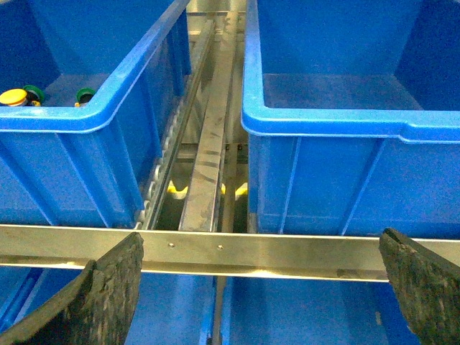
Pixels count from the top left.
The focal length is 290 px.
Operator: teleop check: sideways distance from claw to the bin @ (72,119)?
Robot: Maybe 128 mm left.
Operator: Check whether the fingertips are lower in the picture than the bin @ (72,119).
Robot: Yes.
